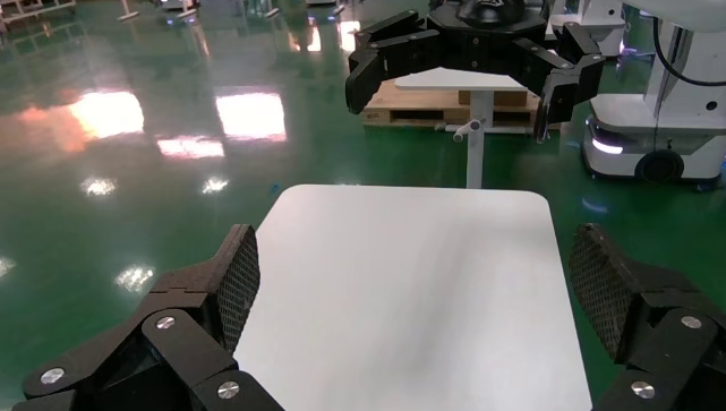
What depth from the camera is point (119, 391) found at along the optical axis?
98mm

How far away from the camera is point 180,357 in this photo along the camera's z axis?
9.6 centimetres

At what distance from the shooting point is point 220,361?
9.5cm

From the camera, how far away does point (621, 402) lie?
8.1 cm
